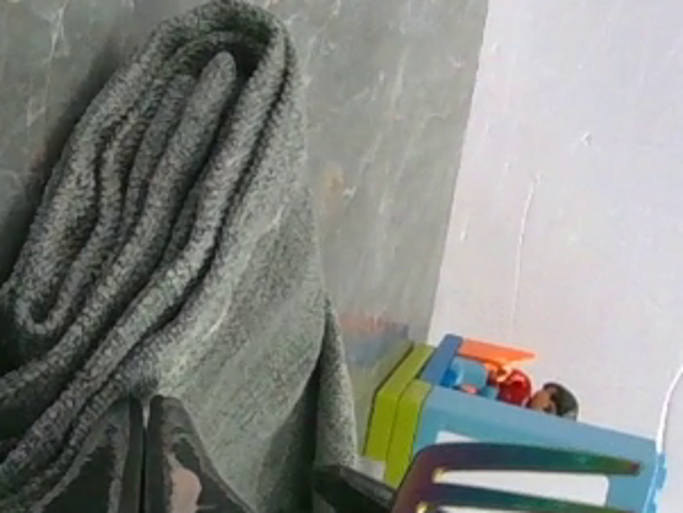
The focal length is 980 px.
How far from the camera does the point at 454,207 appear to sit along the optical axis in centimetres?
59.0

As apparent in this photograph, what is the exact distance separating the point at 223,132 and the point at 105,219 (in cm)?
2.4

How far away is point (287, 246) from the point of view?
0.612 feet

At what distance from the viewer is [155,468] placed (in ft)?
0.357

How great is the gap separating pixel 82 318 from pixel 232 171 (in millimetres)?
34

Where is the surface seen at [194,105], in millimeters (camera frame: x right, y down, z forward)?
(-24, -24, 157)

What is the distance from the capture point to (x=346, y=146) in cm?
31.2

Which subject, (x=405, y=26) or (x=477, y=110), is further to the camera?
(x=477, y=110)

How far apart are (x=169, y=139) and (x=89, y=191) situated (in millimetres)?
16

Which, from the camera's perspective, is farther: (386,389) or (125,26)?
(386,389)

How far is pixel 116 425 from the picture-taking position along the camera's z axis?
124 millimetres

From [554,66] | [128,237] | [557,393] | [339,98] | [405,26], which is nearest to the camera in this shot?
[128,237]

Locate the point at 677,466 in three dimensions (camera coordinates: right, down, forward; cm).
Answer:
(18.4, 11.9, 58.9)

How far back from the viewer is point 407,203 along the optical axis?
427 mm

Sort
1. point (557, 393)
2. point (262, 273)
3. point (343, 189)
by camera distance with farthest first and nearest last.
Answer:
point (557, 393) → point (343, 189) → point (262, 273)

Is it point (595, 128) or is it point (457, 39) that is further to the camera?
point (595, 128)

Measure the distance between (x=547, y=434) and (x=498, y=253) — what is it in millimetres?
171

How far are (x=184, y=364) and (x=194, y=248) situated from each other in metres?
0.018

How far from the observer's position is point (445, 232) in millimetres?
549

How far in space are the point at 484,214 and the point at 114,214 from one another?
45.2 cm

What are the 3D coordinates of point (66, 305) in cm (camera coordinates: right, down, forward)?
(-4.0, 0.7, 13.9)

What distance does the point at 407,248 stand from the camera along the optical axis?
44.9cm

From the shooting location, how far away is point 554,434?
1.436ft
